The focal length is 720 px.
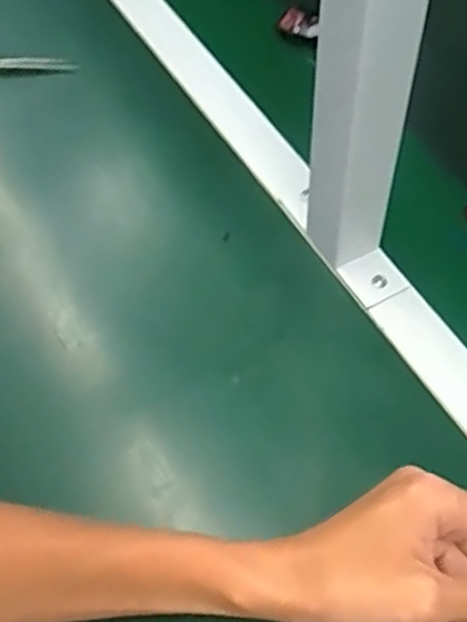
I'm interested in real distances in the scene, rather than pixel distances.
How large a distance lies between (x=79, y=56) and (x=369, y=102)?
351mm

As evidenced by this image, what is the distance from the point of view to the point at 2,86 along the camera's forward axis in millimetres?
647

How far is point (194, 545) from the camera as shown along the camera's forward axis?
1.136 feet

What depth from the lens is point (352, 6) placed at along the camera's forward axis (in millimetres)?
359

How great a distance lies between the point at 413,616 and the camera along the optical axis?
0.310 meters

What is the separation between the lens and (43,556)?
1.154ft

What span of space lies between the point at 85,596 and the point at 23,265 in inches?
10.28

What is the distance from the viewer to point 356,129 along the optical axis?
0.420m

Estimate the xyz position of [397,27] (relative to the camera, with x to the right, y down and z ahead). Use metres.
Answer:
(0.085, -0.144, 0.374)

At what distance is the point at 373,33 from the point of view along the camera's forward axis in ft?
1.206

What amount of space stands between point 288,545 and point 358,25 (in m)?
0.259

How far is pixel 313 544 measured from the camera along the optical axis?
345mm

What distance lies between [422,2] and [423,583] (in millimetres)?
285

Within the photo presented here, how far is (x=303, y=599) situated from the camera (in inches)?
12.92

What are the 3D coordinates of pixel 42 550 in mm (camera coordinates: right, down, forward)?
(-92, 116, 351)

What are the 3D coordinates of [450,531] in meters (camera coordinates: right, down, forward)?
(0.104, 0.105, 0.332)

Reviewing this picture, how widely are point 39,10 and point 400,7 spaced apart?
0.431 meters

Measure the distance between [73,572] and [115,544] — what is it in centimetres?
2.5
